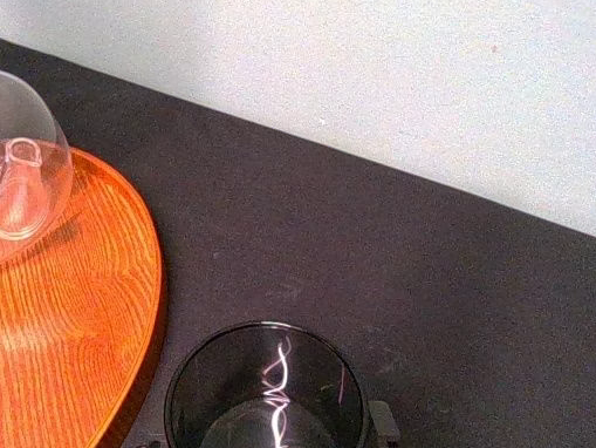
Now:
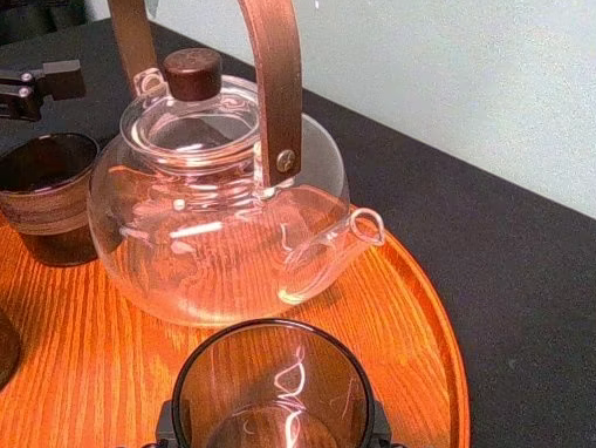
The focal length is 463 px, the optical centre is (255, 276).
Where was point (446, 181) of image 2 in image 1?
[183, 123]
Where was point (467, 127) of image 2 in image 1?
[196, 75]
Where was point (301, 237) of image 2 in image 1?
[0, 177]
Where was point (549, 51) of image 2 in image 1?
[226, 0]
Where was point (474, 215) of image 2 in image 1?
[202, 147]
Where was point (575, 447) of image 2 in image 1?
[253, 302]
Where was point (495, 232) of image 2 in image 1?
[217, 158]
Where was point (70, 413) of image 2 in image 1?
out of view
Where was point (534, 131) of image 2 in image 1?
[240, 70]
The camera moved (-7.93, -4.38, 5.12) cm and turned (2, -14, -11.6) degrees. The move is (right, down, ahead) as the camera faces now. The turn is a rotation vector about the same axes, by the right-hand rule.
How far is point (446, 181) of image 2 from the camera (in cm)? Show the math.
In image 1: (183, 123)
Lens distortion: small
With the camera's turn undone = (183, 123) rotated by (-2, 14, 11.6) degrees = (327, 141)
Parallax in x = 327 - 446 = -119 px
Pixels from centre = 327 - 255 = 72 px
Depth = (focal length · move right - pixels from centre · move ahead) / parallax = (463 · (-7.93) - 72 · 5.12) / (-119) = (-3671.59 - 368.64) / (-119) = -4040.23 / (-119) = 34.0 cm
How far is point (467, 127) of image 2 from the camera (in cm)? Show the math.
In image 1: (196, 75)
Lens distortion: small
With the camera's turn undone = (196, 75) rotated by (-2, 14, 11.6) degrees = (349, 96)
Parallax in x = 349 - 467 = -118 px
Pixels from centre = 349 - 255 = 94 px
Depth = (focal length · move right - pixels from centre · move ahead) / parallax = (463 · (-7.93) - 94 · 5.12) / (-118) = (-3671.59 - 481.28) / (-118) = -4152.87 / (-118) = 35.2 cm
